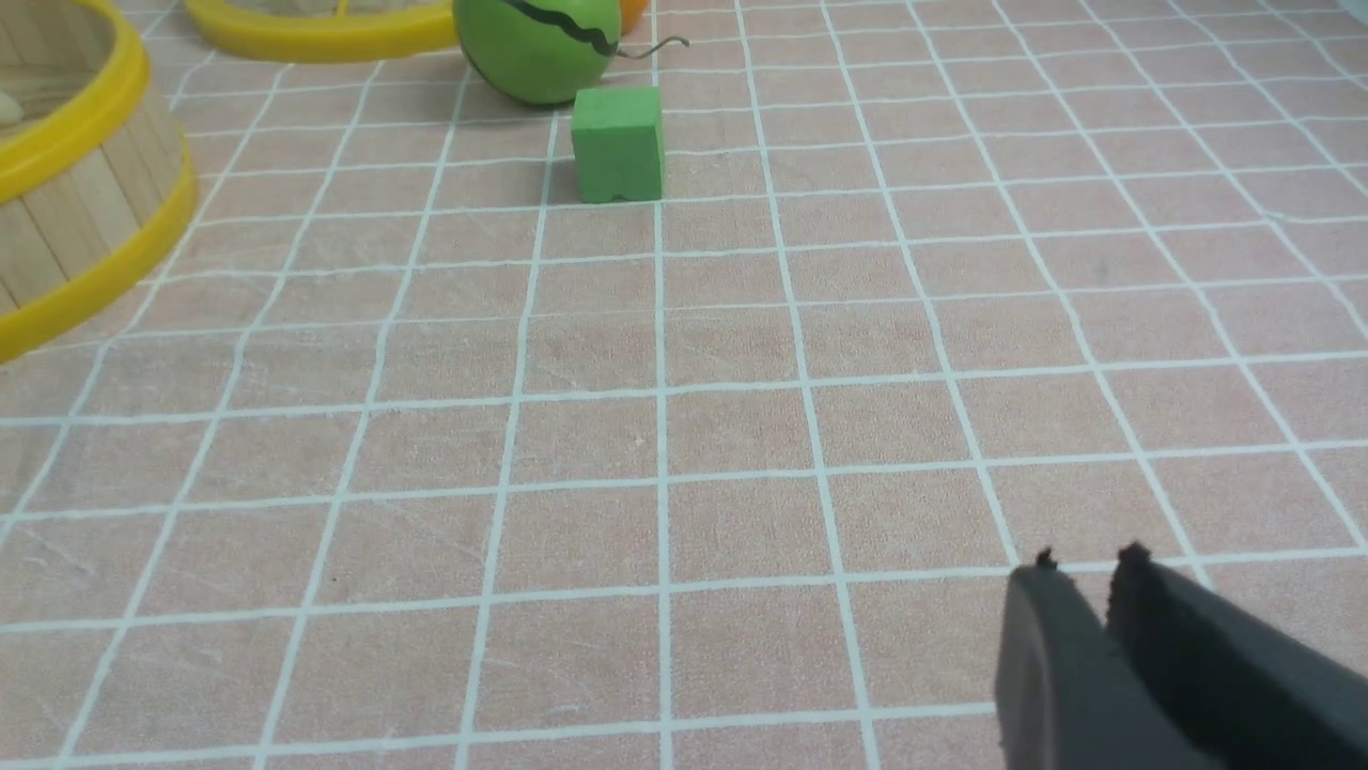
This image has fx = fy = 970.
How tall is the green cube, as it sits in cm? ~3.5 centimetres
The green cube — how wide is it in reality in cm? ~3.6 centimetres
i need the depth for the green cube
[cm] ~39.0 centimetres
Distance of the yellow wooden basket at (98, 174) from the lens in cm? ~35.6 centimetres
